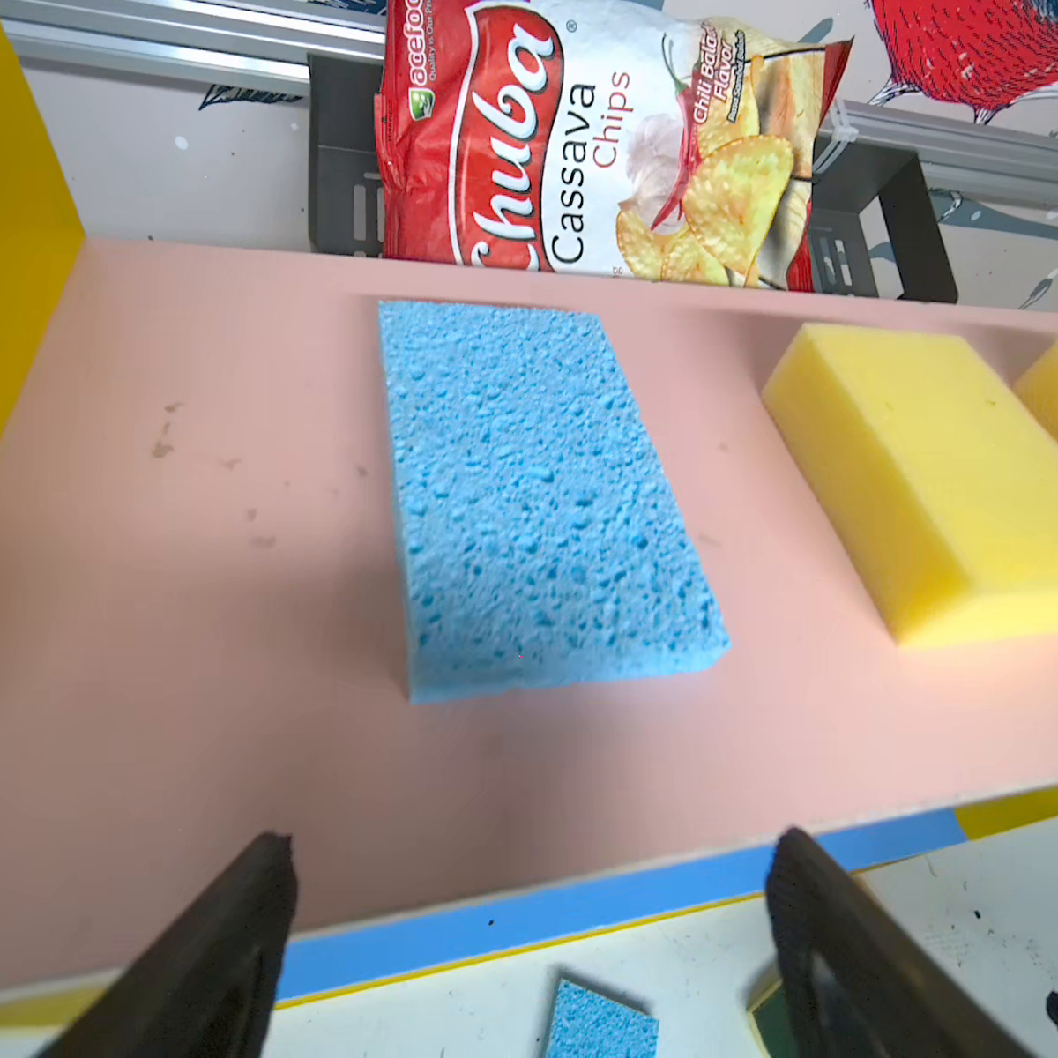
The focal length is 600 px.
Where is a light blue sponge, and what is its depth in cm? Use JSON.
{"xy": [550, 563], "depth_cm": 14.4}
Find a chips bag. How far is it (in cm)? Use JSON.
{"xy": [597, 134], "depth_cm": 32.1}
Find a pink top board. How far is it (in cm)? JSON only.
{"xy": [151, 696], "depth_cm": 12.3}
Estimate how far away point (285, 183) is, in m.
0.41
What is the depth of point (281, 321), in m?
0.20
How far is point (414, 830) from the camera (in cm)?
11.8
